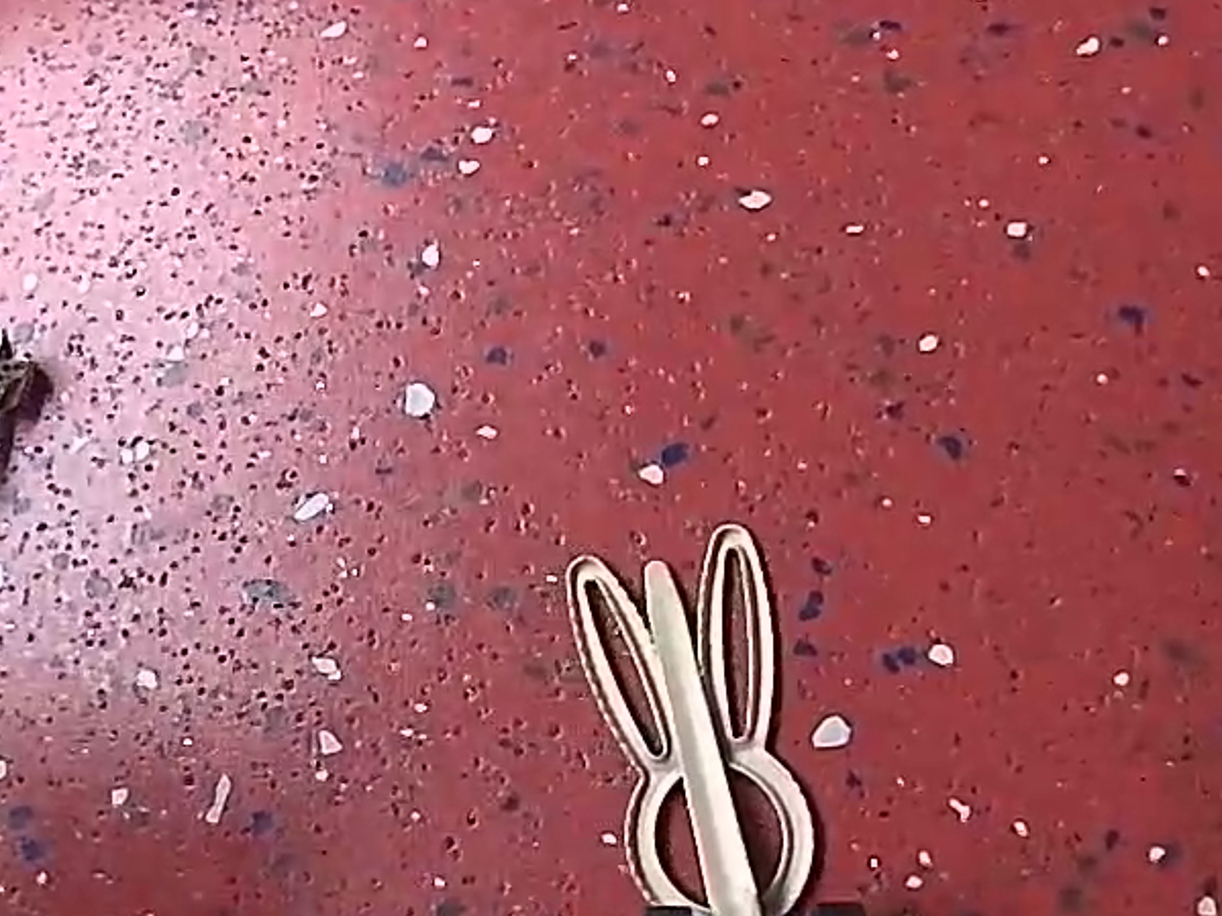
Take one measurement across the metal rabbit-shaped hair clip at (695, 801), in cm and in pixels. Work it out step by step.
Physical size ≈ 1.9 cm
Opposite edges: (627, 817), (797, 779)
Size in the image = √((797 − 627)² + (817 − 779)²) = 174 px
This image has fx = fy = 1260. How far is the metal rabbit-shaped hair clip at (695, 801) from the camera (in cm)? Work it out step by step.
Distance = focal length × physical size ÷ size in the image = 1260 × 1.9 ÷ 174 = 13.8 cm
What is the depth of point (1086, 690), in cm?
13.3
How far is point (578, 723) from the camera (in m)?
0.135
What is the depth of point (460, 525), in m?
0.140
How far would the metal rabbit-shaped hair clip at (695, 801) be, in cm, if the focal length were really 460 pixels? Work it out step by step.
Distance = focal length × physical size ÷ size in the image = 460 × 1.9 ÷ 174 = 5.0 cm
